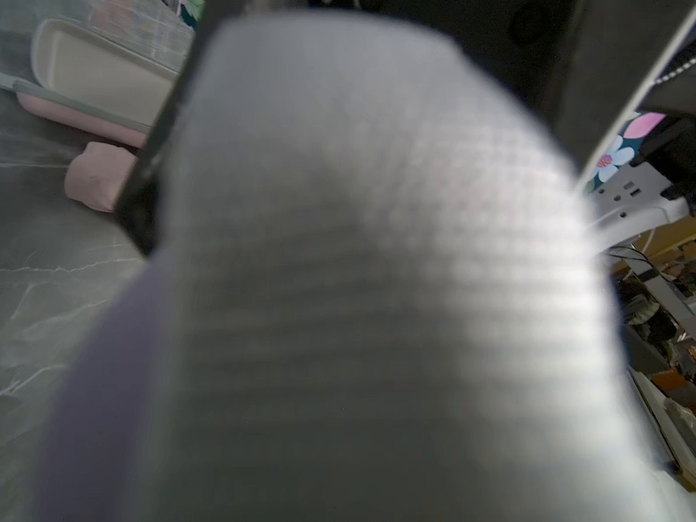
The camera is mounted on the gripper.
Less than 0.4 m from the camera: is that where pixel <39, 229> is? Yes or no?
yes
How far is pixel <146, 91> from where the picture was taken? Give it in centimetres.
about 38.8 cm
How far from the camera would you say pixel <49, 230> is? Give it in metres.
about 0.264 m
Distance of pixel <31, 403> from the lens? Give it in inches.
about 8.0 in
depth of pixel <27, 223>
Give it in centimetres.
about 25.7 cm
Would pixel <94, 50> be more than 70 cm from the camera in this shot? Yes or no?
no
